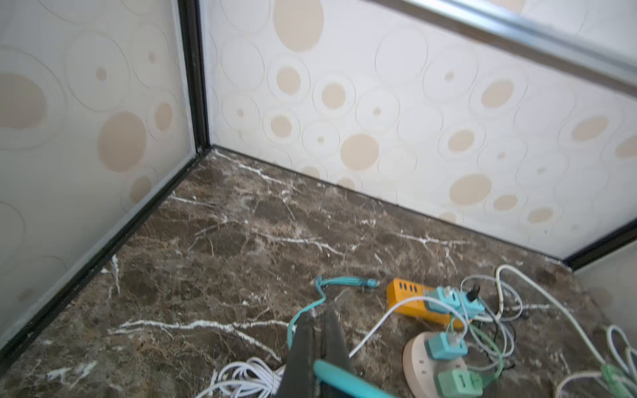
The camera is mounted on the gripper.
| distance camera to pixel (266, 265) | 423 mm. |
| pixel (58, 362) z-depth | 269 mm. |
| pixel (207, 316) depth from viewpoint | 341 mm. |
| pixel (266, 265) distance from pixel (207, 316) | 120 mm. |
| pixel (264, 301) ↔ pixel (456, 235) distance | 554 mm. |
| pixel (542, 280) z distance from camera | 599 mm. |
| nearer of pixel (426, 276) and pixel (456, 235) | Pixel (426, 276). |
